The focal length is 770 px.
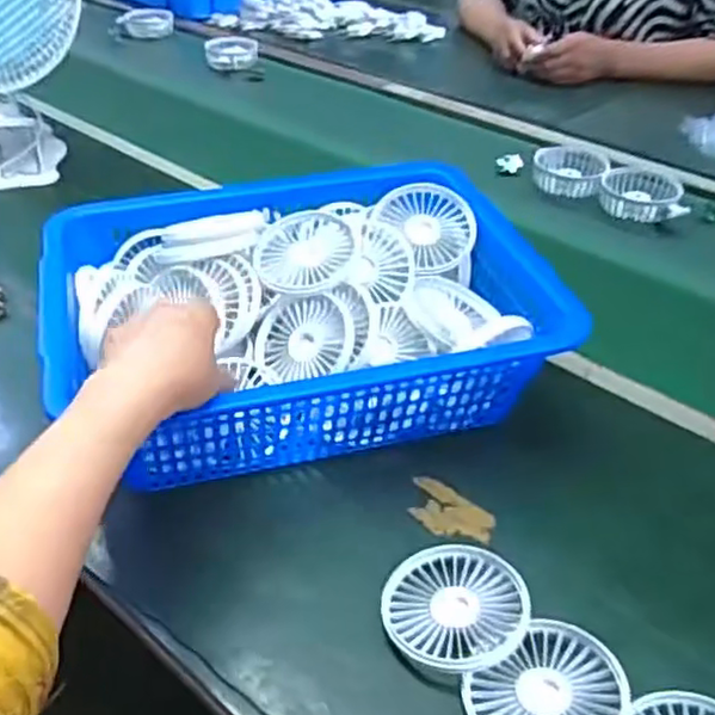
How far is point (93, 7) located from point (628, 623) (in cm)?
143.9

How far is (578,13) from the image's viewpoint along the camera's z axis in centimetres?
127.3

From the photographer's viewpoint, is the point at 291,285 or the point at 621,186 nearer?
the point at 291,285

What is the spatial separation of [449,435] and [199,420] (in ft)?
0.675

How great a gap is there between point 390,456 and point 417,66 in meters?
0.938

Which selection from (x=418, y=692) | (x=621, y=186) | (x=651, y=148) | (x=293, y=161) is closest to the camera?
(x=418, y=692)

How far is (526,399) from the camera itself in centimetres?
61.0

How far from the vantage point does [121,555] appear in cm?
52.0

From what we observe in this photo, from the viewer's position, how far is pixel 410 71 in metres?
1.338

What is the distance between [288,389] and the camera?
509mm

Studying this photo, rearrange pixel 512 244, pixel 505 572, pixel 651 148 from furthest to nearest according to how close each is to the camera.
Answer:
pixel 651 148 > pixel 512 244 > pixel 505 572

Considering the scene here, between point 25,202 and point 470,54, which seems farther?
point 470,54

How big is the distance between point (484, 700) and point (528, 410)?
232 mm

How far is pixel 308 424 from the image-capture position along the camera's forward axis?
1.776ft

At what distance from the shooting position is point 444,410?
0.579m

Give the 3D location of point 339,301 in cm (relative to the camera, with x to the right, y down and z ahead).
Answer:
(-1.5, -4.4, 61.0)

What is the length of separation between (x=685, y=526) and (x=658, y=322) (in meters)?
0.484

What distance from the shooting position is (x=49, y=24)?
830mm

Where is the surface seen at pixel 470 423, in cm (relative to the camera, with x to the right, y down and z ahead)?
(8.7, 5.1, 59.9)

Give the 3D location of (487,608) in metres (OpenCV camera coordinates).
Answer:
(0.080, 0.156, 0.480)

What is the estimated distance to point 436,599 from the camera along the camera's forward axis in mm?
490

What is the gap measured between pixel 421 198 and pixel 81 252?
29.7 centimetres

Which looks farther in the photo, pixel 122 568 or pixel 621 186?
pixel 621 186
